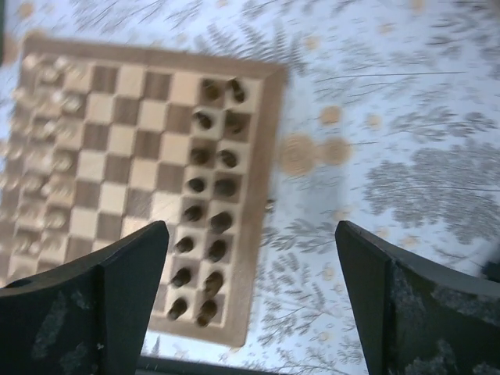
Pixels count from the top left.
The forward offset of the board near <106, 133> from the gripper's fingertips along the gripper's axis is 17.1 centimetres.
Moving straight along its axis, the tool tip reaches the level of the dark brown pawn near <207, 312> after 2.3 centimetres.
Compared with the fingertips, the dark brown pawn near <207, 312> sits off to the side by 4.4 centimetres left.
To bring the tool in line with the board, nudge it left.
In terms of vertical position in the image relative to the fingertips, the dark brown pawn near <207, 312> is further down.
